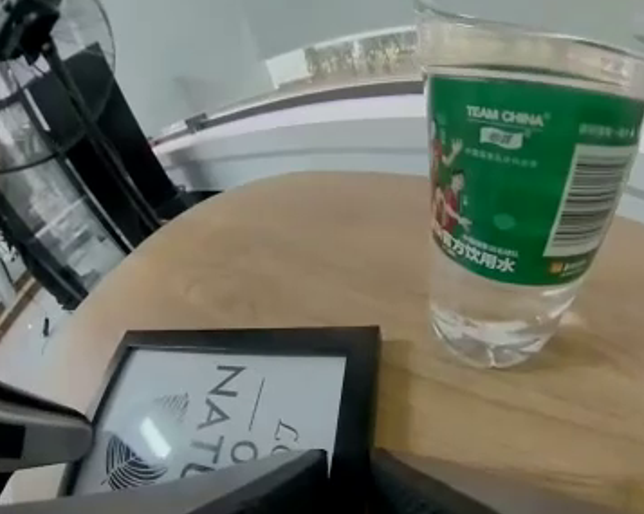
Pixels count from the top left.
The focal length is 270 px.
<question>Judging from the image, how far is the point at (x=246, y=394) from the point at (x=298, y=87) in m?</question>
<answer>Around 1.56 m.</answer>
<question>The point at (x=246, y=394) and the point at (x=311, y=103): which of them is farther from the lens?</question>
<answer>That would be the point at (x=311, y=103).</answer>
<question>The point at (x=262, y=89) is how far from the camera in m?</question>
<answer>It's 1.34 m away.</answer>
<question>how far away is the point at (x=298, y=87) from the camera in this shot
Measure in m.</question>
<answer>Depth: 1.37 m.</answer>
